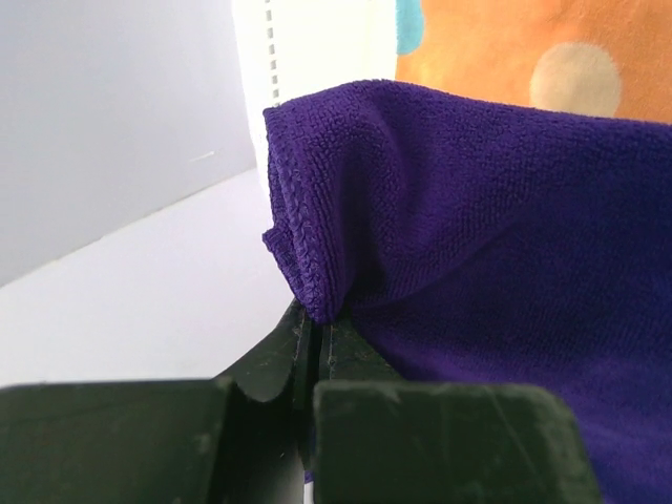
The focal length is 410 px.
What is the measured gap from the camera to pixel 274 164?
0.364 feet

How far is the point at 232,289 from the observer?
0.403 metres

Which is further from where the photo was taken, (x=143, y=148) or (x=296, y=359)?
(x=143, y=148)

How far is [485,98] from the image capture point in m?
0.239

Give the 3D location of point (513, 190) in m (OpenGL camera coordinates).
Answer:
(0.051, 0.020, -0.120)

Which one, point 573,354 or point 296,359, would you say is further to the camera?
point 573,354

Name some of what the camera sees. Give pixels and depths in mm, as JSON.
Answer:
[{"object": "purple towel", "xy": [471, 231], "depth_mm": 126}, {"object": "orange towel", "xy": [505, 53], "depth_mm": 215}]

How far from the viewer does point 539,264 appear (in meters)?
0.130

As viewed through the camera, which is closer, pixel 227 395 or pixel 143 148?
pixel 227 395

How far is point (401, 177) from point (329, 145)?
0.027 metres

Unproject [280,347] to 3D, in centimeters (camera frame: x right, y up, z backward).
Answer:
(-1.3, -2.0, -9.4)

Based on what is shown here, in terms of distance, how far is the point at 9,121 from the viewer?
0.322 m

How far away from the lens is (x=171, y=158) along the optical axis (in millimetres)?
432

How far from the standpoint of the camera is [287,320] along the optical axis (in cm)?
11.4

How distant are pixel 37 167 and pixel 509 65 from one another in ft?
1.248

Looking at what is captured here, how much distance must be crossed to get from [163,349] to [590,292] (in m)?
0.339

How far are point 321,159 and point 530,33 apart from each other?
0.160 meters

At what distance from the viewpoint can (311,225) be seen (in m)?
0.106
